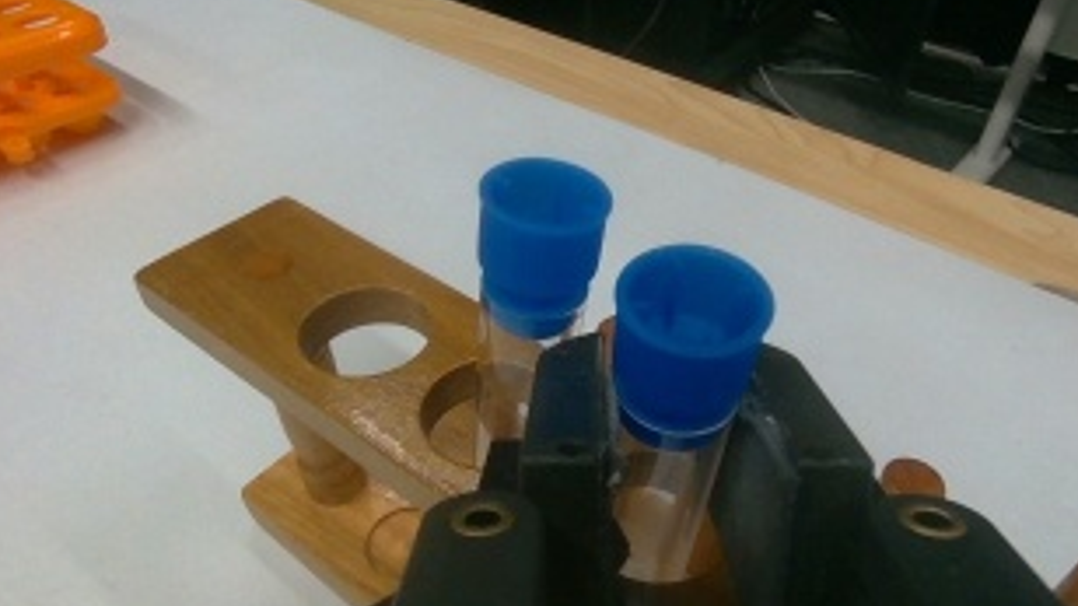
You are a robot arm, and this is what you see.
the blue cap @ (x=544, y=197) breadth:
1.4 cm
